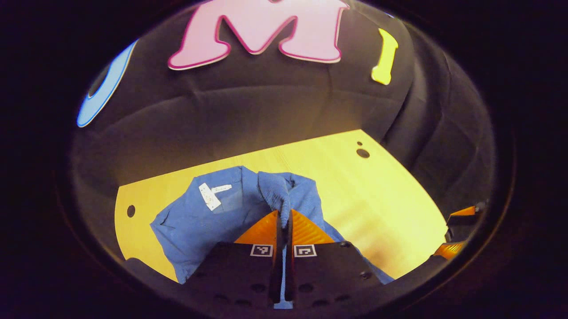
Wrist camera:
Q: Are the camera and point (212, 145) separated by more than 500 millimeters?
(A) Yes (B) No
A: (B) No
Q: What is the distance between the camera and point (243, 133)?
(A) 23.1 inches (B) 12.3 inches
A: (B) 12.3 inches
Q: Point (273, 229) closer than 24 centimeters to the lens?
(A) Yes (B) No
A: (A) Yes
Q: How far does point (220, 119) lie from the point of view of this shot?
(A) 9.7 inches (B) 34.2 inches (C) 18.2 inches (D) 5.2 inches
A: (A) 9.7 inches
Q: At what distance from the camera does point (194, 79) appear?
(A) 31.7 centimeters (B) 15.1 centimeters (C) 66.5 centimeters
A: (B) 15.1 centimeters
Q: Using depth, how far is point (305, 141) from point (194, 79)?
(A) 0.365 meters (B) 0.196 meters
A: (A) 0.365 meters
